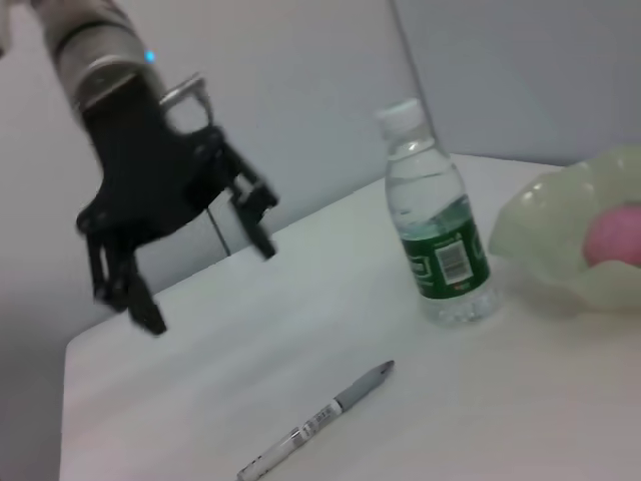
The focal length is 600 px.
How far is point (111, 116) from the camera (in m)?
0.376
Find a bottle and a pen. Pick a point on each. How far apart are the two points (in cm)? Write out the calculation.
Bottle: pixel (428, 202), depth: about 44.2 cm
Pen: pixel (373, 380), depth: about 44.4 cm
Gap across the image: about 13.6 cm
Depth gap = 44.4 - 44.2 = 0.2 cm
Straight-line distance = sqrt(gap across the image^2 + depth gap^2) = sqrt(13.6^2 + 0.2^2) = 13.6 cm
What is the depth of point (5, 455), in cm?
81.3
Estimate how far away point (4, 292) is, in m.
0.768
